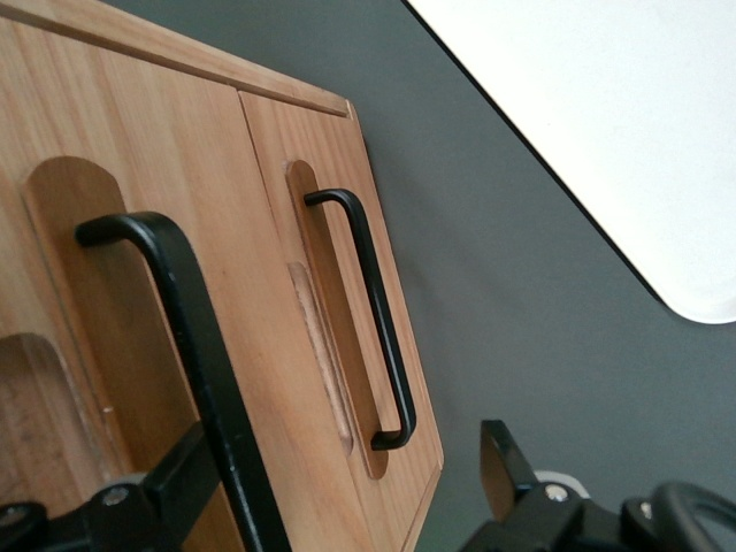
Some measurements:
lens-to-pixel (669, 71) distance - 0.291 m
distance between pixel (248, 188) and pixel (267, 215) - 0.017 m
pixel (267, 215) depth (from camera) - 0.227 m
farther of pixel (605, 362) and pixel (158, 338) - Pixel (605, 362)
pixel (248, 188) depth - 0.216 m
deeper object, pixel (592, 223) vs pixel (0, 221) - Pixel (592, 223)
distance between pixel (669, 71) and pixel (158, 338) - 0.342 m
